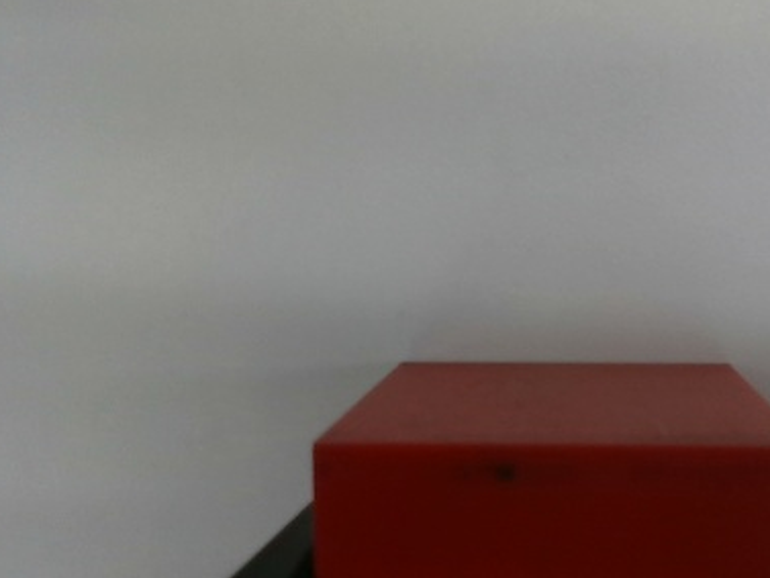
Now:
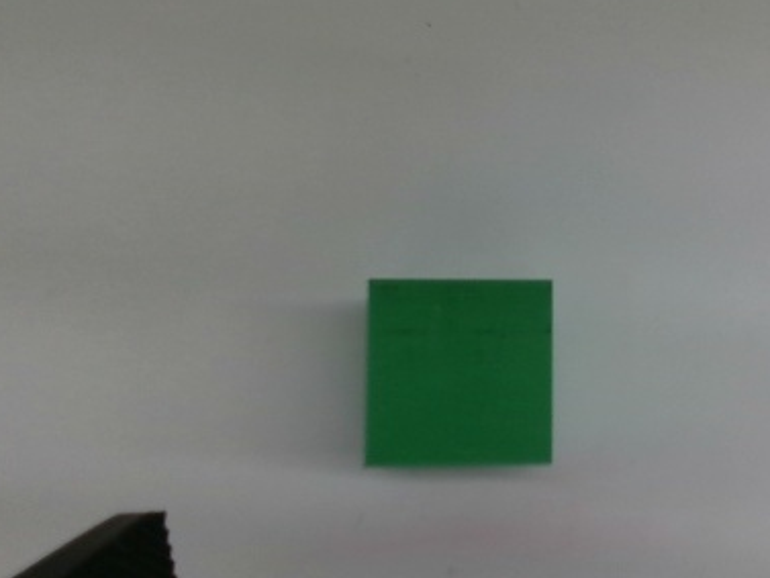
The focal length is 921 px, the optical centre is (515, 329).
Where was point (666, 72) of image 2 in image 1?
out of view
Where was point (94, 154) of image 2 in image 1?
out of view
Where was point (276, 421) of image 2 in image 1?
out of view
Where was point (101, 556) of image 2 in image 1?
on the gripper
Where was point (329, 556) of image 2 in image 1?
out of view
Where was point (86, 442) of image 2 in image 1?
out of view
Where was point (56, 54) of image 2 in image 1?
out of view
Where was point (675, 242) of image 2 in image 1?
out of view
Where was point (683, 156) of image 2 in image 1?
out of view
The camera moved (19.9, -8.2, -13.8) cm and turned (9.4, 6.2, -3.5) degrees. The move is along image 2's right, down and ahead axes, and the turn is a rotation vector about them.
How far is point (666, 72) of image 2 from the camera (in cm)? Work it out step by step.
Match in image 1: out of view, so can't triangulate
Depth ≈ 29.7 cm
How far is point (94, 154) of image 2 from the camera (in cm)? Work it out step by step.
Match in image 1: out of view, so can't triangulate
Depth ≈ 28.1 cm
